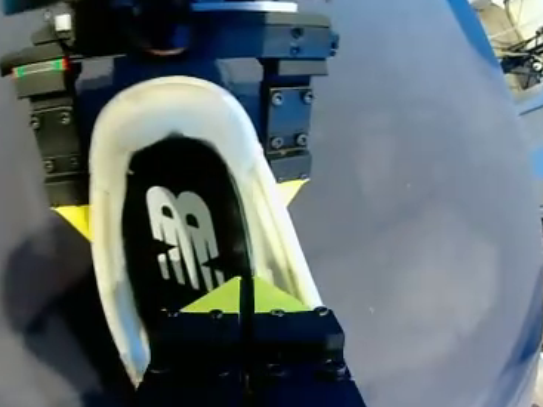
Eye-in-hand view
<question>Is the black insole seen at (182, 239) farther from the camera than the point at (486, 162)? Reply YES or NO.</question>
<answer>NO</answer>
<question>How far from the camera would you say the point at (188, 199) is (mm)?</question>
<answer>Looks like 135 millimetres.</answer>
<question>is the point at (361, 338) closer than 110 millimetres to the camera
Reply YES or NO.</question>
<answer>NO</answer>
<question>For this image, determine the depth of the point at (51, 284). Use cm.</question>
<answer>Somewhere near 15.2 centimetres.</answer>
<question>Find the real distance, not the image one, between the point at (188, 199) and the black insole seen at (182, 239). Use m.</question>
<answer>It's about 0.018 metres.</answer>
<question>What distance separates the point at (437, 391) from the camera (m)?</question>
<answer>Looks like 0.236 metres.</answer>
